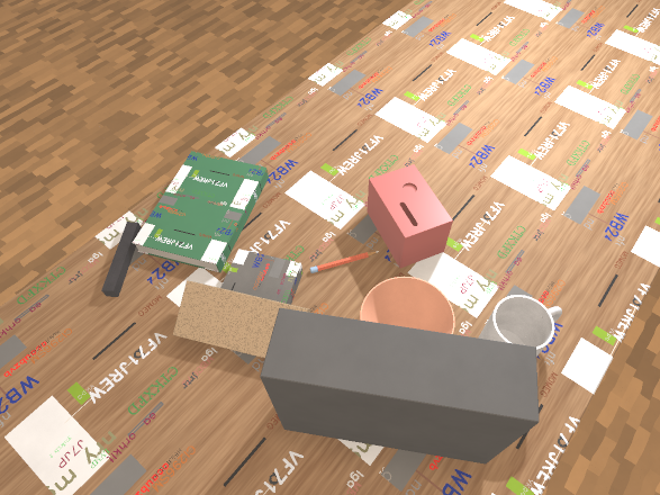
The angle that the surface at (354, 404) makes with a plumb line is 0 degrees.
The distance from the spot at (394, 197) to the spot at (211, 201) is 28.9 centimeters.
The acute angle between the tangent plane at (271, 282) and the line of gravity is 90 degrees.
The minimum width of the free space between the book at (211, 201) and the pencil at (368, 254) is 12.7 centimeters.
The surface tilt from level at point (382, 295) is 65 degrees.
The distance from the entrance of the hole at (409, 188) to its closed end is 0.4 centimeters.
